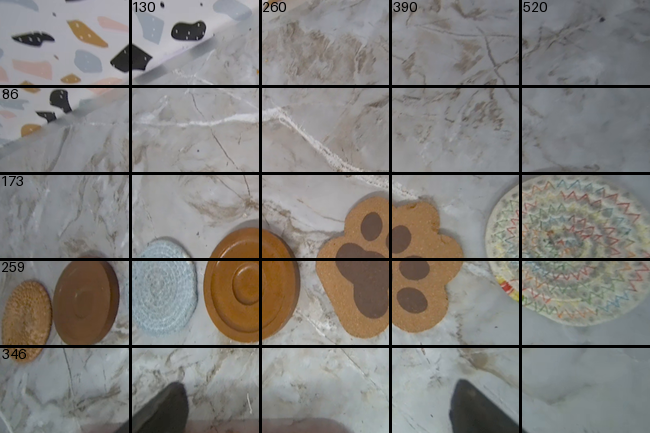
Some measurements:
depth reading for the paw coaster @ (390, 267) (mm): 240
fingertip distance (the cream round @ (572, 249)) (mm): 224
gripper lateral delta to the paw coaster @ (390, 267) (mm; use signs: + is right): 66
